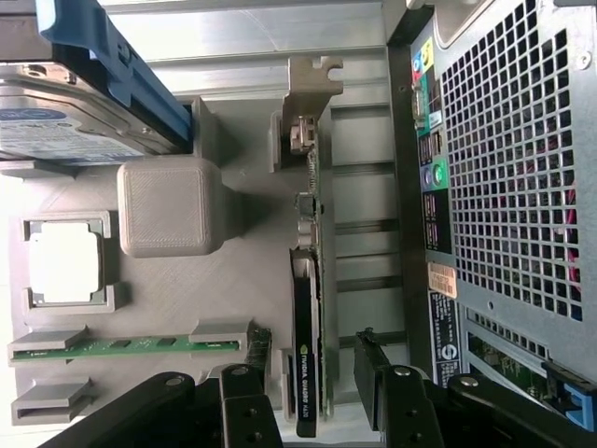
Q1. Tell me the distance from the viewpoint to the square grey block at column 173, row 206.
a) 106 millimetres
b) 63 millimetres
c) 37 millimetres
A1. a

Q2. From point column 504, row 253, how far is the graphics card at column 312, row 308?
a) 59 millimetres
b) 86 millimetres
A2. b

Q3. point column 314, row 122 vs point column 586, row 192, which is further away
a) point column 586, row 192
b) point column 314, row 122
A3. b

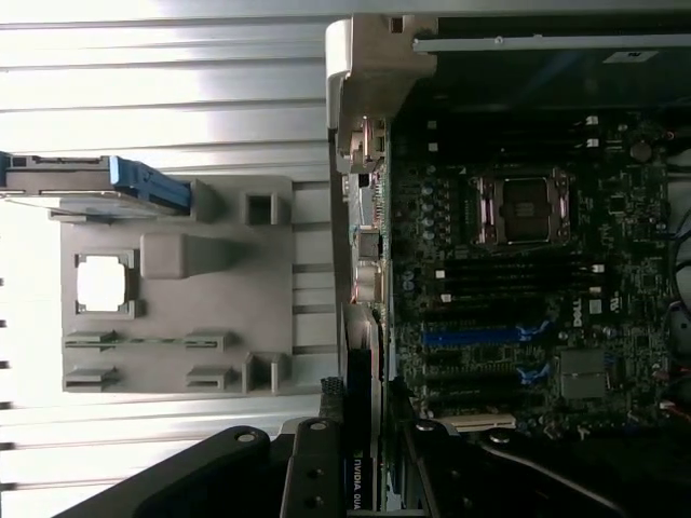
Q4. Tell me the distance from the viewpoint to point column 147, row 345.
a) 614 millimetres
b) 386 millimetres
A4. b

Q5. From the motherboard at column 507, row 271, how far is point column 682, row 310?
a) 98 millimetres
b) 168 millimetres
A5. b

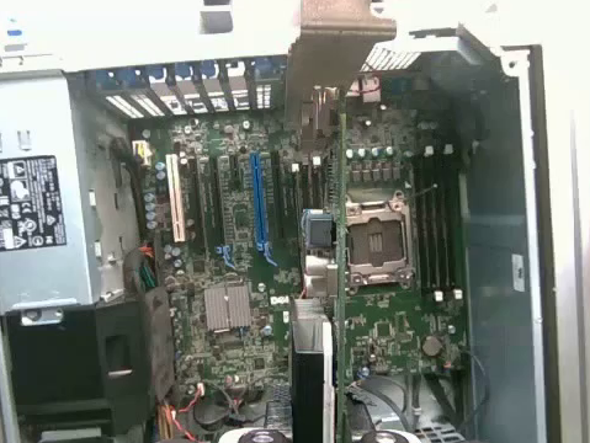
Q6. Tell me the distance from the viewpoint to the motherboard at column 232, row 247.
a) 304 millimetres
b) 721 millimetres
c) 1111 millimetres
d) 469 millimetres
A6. a

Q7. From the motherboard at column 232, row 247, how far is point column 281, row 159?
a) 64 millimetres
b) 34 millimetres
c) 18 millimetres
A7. a

